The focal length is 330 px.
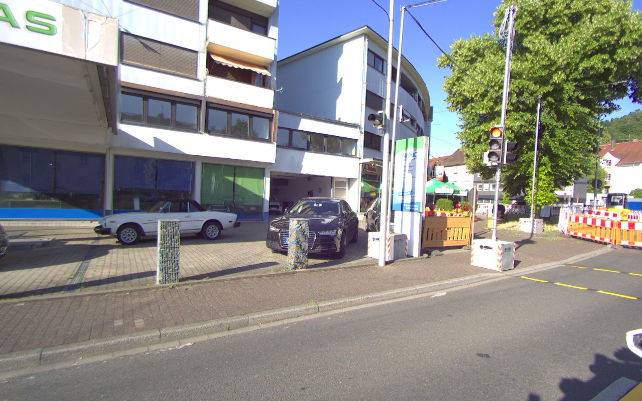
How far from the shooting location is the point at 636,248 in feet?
39.1

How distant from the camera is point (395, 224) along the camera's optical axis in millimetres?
9167

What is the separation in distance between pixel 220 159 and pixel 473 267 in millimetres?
13257

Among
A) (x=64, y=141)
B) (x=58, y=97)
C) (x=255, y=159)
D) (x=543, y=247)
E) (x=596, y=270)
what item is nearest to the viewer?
(x=596, y=270)

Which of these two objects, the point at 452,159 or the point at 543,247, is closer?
the point at 543,247

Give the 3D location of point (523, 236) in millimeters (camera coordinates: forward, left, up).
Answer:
(13755, -8336, -1354)

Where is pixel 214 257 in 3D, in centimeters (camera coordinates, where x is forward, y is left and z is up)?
(725, 240, -115)

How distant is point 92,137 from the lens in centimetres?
1346

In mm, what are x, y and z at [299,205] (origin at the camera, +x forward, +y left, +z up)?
(10021, 742, -68)

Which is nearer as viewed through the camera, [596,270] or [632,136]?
[596,270]

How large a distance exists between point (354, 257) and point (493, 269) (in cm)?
314

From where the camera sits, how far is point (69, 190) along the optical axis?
13.7 m

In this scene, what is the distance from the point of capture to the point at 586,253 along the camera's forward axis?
10.6 meters

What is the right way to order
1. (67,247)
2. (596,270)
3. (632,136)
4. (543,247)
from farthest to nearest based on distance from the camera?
(632,136)
(543,247)
(67,247)
(596,270)

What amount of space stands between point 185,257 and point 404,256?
201 inches

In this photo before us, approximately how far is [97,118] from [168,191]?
434 centimetres

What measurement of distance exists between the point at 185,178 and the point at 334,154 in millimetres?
8851

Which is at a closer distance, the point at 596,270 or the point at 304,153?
the point at 596,270

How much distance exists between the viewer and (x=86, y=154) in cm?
1400

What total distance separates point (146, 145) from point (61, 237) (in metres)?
5.68

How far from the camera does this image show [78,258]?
7.11 m

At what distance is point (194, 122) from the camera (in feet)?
51.0

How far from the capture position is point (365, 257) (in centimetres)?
803
